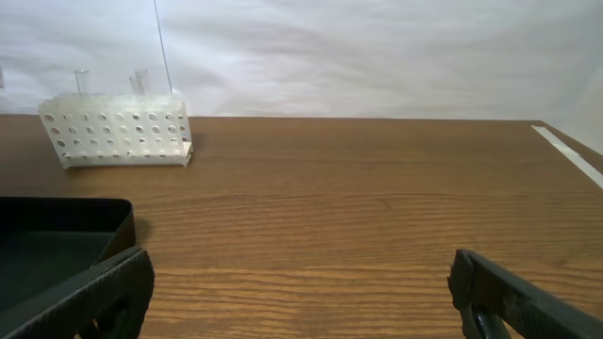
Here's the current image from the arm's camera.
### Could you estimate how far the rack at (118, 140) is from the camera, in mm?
Roughly 425 mm

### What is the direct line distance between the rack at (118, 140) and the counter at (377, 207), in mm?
Roughly 362 mm

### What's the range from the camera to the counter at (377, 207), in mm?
Roughly 392 mm

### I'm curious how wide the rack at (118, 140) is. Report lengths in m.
Roughly 0.101 m

